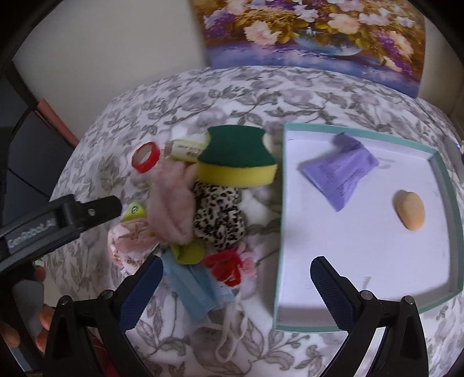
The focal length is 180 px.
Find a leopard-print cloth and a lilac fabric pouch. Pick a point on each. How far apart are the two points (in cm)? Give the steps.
Leopard-print cloth: pixel (219, 216), depth ≈ 16.5 cm
Lilac fabric pouch: pixel (341, 172), depth ≈ 17.1 cm
Gap across the image ≈ 14.0 cm
Depth gap = 17.1 − 16.5 = 0.6 cm
Straight-line distance = √(gap across the image² + depth gap²) = √(14.0² + 0.6²) = 14.0 cm
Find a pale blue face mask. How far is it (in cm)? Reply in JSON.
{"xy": [197, 286], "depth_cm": 15.5}
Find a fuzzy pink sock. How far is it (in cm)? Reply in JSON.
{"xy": [171, 203], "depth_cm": 15.9}
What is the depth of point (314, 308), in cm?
14.5
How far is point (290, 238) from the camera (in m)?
0.180
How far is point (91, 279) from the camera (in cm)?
21.3
